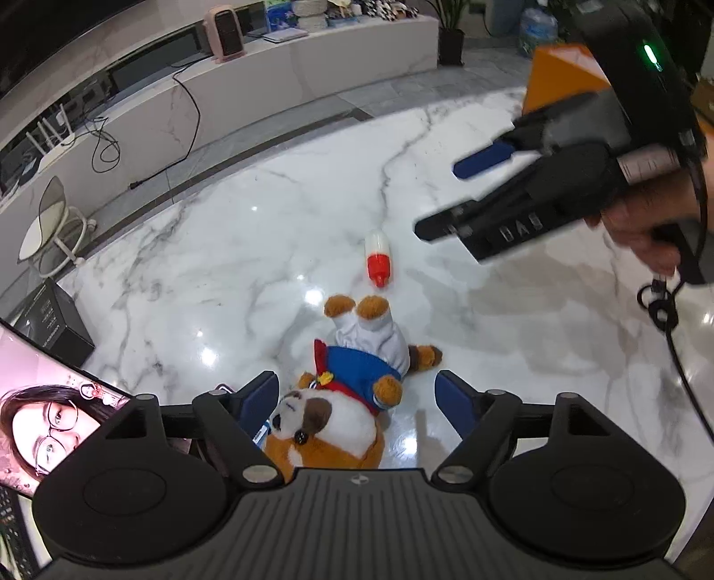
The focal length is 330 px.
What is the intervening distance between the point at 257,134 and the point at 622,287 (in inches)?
48.80

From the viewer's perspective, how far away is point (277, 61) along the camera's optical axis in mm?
1012

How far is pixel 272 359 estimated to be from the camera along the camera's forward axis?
223mm

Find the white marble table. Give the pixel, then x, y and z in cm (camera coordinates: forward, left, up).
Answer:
(250, 250), at (27.7, 9.4, 4.2)

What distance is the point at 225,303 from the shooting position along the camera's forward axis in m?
0.250

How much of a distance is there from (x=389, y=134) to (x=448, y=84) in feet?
4.223

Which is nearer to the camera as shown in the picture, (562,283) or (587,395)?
(587,395)

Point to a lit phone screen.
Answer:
(49,415)

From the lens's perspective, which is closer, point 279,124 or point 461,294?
point 461,294

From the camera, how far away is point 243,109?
1099 mm

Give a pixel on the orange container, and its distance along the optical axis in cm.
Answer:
(554, 76), 29.4 cm

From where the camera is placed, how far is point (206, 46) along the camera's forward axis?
1025mm

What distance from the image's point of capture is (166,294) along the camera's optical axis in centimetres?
26.0

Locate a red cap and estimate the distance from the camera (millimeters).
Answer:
[378,257], 243 millimeters

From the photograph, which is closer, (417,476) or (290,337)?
(417,476)

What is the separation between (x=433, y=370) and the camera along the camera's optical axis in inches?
8.40

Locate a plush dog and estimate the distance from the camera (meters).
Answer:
[357, 379], 0.164 meters

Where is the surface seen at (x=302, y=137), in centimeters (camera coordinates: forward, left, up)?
(107.2, 19.9, 56.8)

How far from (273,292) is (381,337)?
0.114 meters

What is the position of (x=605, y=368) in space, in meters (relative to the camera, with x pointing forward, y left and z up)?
(0.199, -0.189, -0.053)

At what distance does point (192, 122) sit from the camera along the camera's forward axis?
1.015 meters

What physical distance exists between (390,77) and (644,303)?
152.5cm
